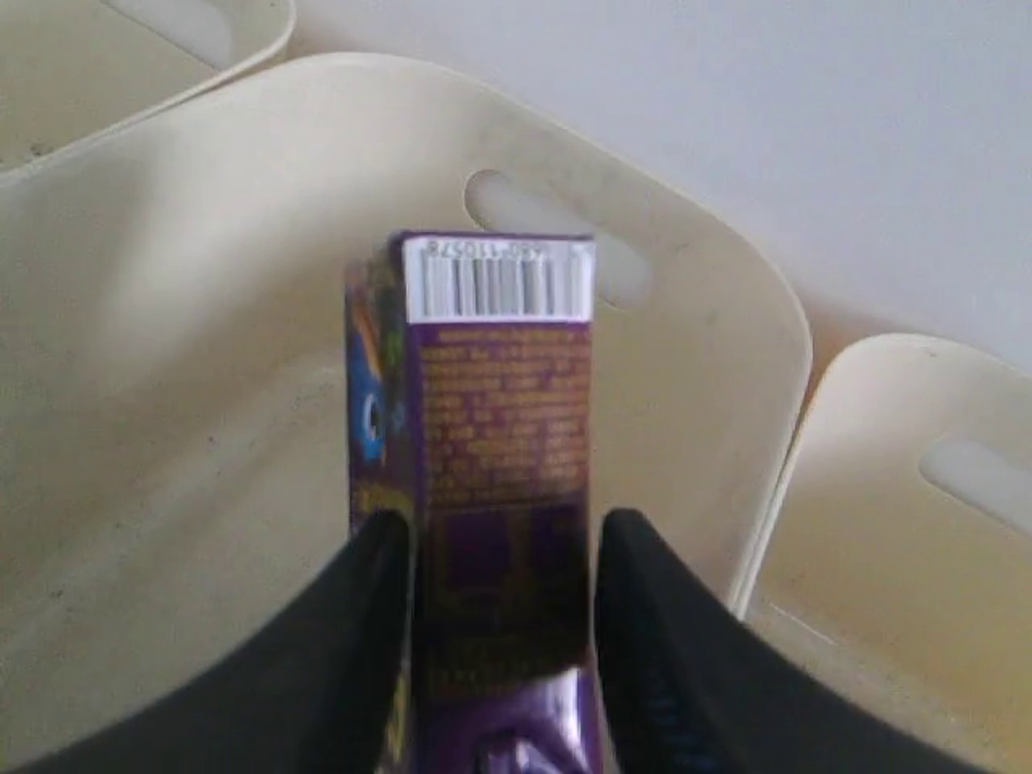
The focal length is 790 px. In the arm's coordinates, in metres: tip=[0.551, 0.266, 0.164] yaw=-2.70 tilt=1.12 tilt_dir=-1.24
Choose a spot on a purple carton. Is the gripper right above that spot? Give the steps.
Purple carton: at (499, 420)
Spot straight below the gripper: (509, 564)
Error right in the picture ≈ -0.008 m
Error up in the picture ≈ 0.007 m
Picture right, in the arm's axes = (cos(yaw), sin(yaw)) = (cos(-2.70), sin(-2.70)) = (-0.904, -0.427)
Picture up, in the arm's axes = (-sin(yaw), cos(yaw)) = (0.427, -0.904)
Move = error right × picture right + error up × picture up = -0.008 × (-0.904, -0.427) + 0.007 × (0.427, -0.904) = (0.010, -0.003) m
Goal = tip + move = (0.551, 0.266) + (0.010, -0.003) = (0.561, 0.263) m
Length of the move = √(0.010² + (-0.003)²) = 0.010 m
Lined up (within 0.02 m)? 0.010 < 0.02, so yes
